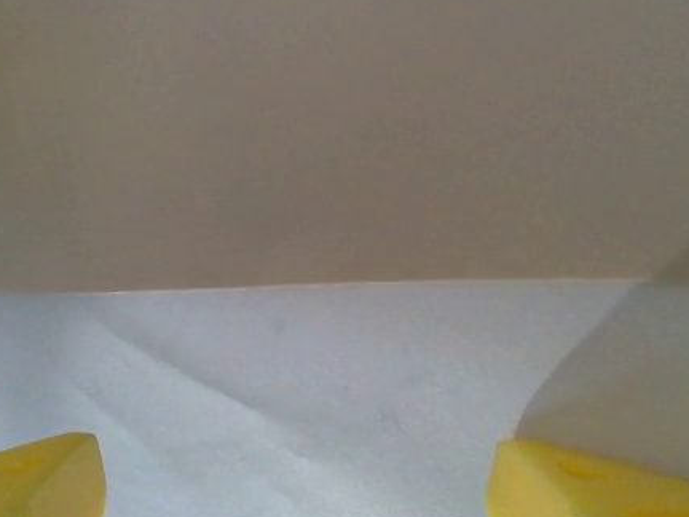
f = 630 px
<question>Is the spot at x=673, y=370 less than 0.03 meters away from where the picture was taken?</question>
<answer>No.</answer>
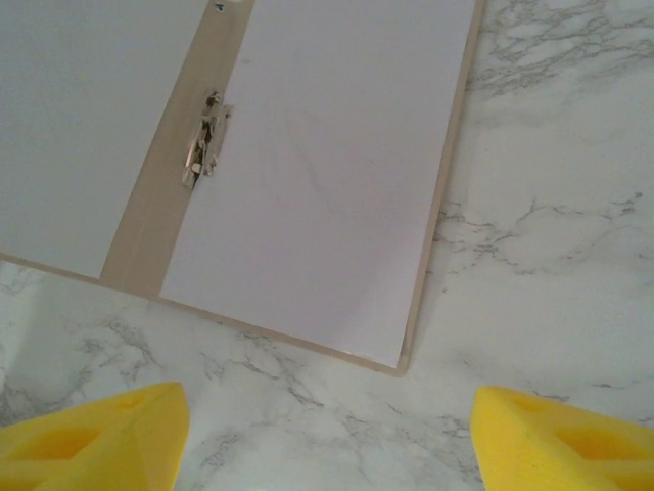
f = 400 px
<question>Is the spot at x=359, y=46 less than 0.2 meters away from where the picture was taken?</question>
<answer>No.</answer>
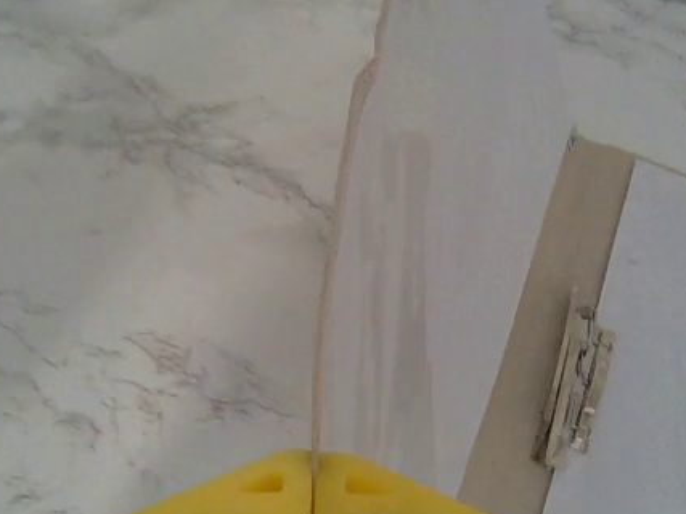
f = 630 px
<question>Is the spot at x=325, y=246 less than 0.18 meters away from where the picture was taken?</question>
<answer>No.</answer>
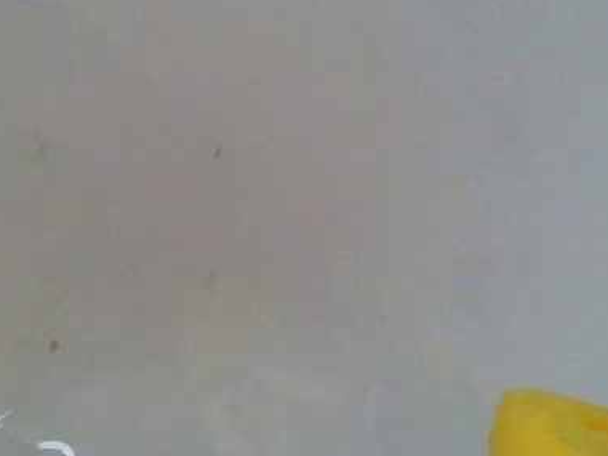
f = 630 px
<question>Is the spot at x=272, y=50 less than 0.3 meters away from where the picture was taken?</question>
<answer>Yes.</answer>
